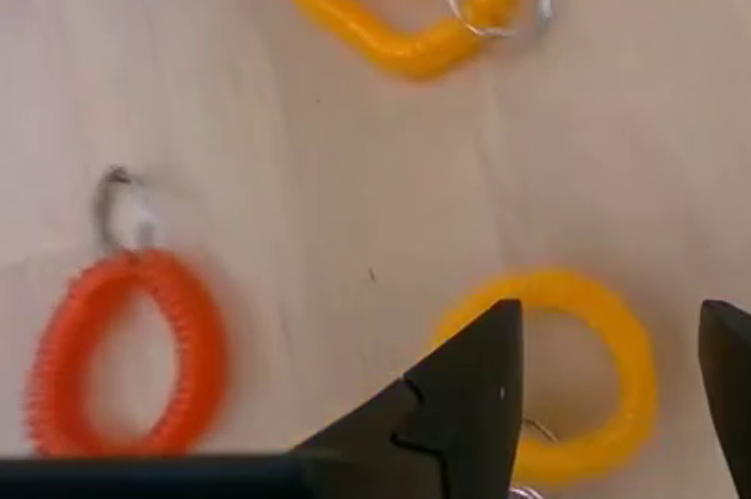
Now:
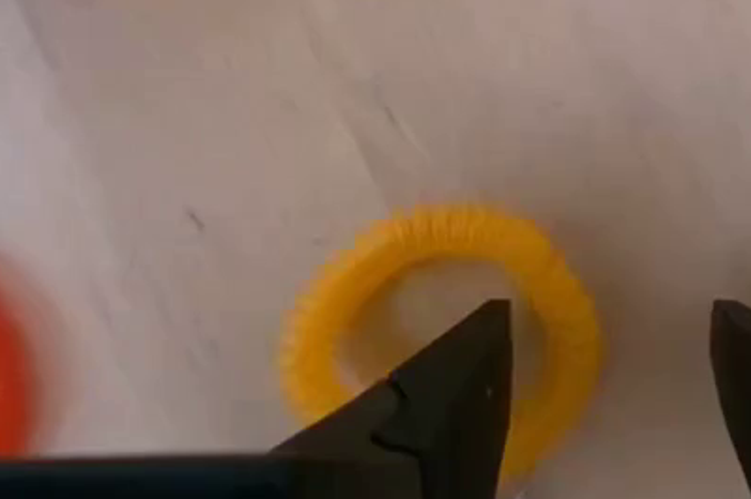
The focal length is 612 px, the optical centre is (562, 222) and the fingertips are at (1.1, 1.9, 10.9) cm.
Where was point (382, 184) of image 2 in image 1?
[508, 264]
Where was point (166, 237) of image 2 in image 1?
[345, 280]
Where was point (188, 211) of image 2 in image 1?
[368, 268]
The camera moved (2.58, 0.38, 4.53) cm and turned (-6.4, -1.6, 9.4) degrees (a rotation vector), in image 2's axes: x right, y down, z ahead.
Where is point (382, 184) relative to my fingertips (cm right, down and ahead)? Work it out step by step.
In image 1: (508, 264)
Lens distortion: small
Corrected for the turn = (508, 264) rotated by (6.4, 1.6, -9.4) degrees = (527, 203)
Disparity in x = 527 − 382 = 145 px
Pixels from centre = 527 − 562 = -35 px
Depth = (focal length × move right − pixels from centre × move ahead) ÷ disparity = (612 × 2.58 − (-35) × 4.53) ÷ 145 = (1578.96 − (-158.55)) ÷ 145 = 1737.51 ÷ 145 = 12.0 cm
Right of the camera = (x − centre x) × depth ÷ focal length = (382 − 562) × 12.0 ÷ 612 = -3.5 cm
Down from the camera = (y − centre y) × depth ÷ focal length = (184 − 222) × 12.0 ÷ 612 = -0.7 cm
Offset = (right, down, depth) − fingertips = (-3.5, -0.7, 12.0) − (1.1, 1.9, 10.9) = (-4.6, -2.6, 1.1) cm
Is that point where the fingertips would close? no
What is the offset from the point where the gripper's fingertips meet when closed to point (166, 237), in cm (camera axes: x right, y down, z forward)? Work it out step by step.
In image 1: (345, 280)
Lens distortion: small
Corrected for the turn = (345, 280) rotated by (6.4, 1.6, -9.4) degrees = (372, 244)
Disparity in x = 372 − 166 = 206 px
Pixels from centre = 372 − 562 = -190 px
Depth = (focal length × move right − pixels from centre × move ahead) ÷ disparity = (612 × 2.58 − (-190) × 4.53) ÷ 206 = (1578.96 − (-860.7)) ÷ 206 = 2439.66 ÷ 206 = 11.8 cm
Right of the camera = (x − centre x) × depth ÷ focal length = (166 − 562) × 11.8 ÷ 612 = -7.6 cm
Down from the camera = (y − centre y) × depth ÷ focal length = (237 − 222) × 11.8 ÷ 612 = 0.3 cm
Offset = (right, down, depth) − fingertips = (-7.6, 0.3, 11.8) − (1.1, 1.9, 10.9) = (-8.7, -1.6, 0.9) cm
Is that point where the fingertips would close? no
